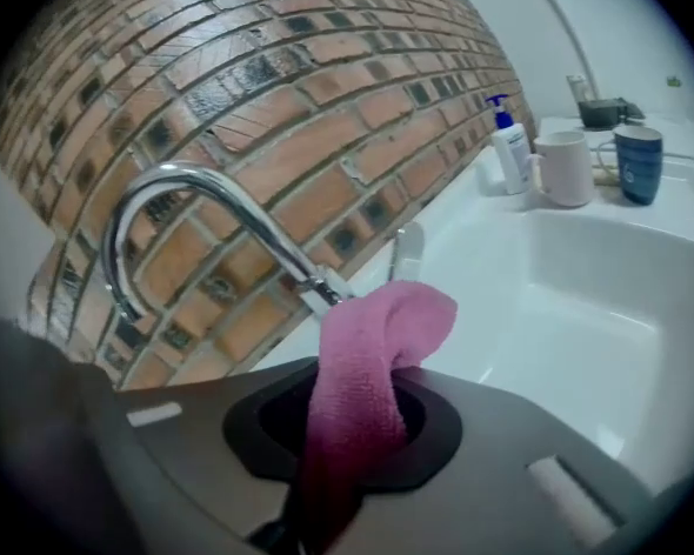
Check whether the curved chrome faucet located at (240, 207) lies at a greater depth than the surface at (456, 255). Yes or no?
no

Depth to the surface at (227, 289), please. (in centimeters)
19.3

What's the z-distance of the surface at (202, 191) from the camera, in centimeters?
11.2

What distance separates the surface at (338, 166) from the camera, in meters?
0.205

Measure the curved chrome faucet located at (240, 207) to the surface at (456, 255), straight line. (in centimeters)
25.8

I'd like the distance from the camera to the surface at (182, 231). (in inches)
6.1

